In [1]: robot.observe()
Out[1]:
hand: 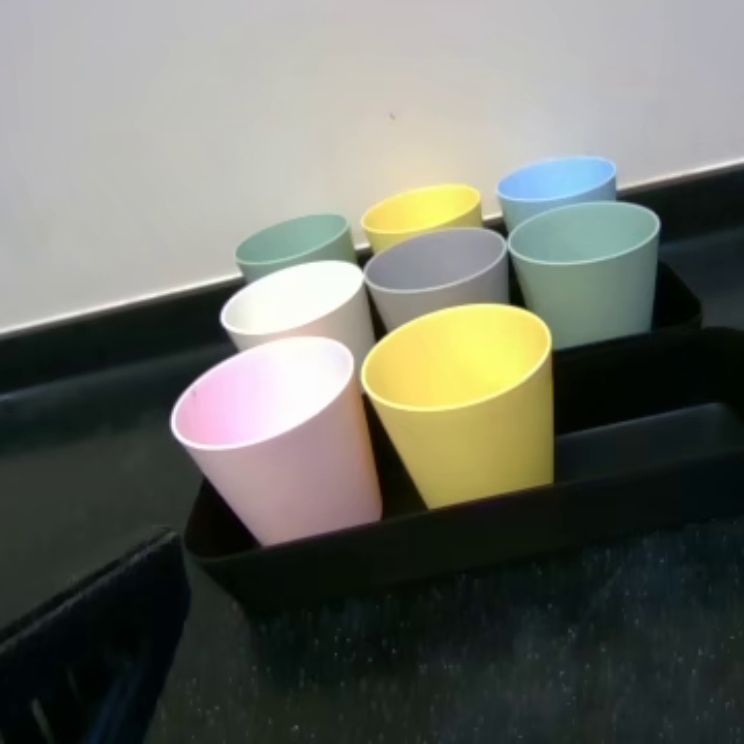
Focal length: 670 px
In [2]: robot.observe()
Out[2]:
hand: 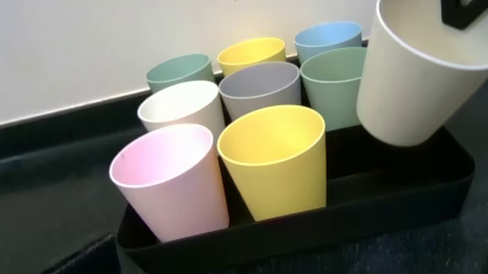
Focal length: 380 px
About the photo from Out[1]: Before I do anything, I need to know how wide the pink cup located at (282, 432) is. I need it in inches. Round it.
approximately 3 in
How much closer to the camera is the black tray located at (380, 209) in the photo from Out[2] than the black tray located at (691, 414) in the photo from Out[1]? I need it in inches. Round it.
3 in
